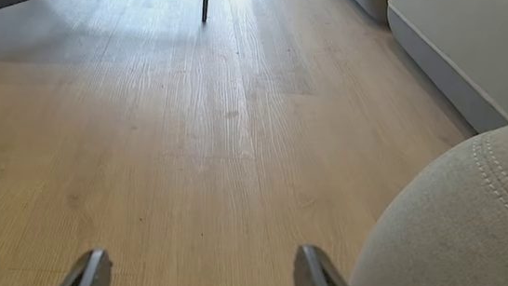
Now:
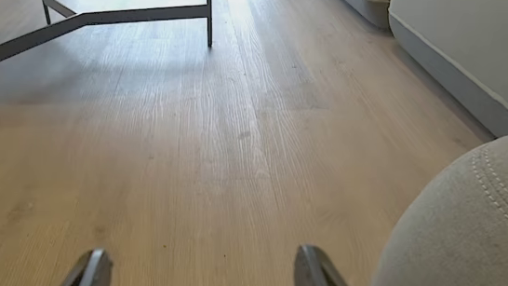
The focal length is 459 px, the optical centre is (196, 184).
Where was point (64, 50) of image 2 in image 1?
[52, 10]
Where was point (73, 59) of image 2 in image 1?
[60, 19]
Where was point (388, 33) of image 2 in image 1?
[385, 26]
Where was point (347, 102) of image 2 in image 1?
[337, 90]
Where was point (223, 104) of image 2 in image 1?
[212, 81]
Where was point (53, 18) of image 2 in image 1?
out of view
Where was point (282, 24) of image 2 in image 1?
[279, 7]
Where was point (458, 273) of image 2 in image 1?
[449, 263]
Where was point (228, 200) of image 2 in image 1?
[209, 178]
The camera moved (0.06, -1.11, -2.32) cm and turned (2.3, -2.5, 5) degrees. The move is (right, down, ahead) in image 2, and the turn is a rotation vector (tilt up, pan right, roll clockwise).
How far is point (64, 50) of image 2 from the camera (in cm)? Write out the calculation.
Same point in image 1: (52, 10)
Lens distortion: small
Corrected for the turn = (52, 10) rotated by (-2.3, 2.5, -5) degrees = (62, 45)
Disparity in y = 45 - 50 = -5 px, too small to triangulate
Depth ≈ 147.0 cm
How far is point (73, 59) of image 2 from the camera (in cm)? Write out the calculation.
Same point in image 1: (60, 19)
Lens distortion: small
Corrected for the turn = (60, 19) rotated by (-2.3, 2.5, -5) degrees = (70, 53)
Disparity in y = 53 - 59 = -6 px, too small to triangulate
Depth ≈ 141.1 cm
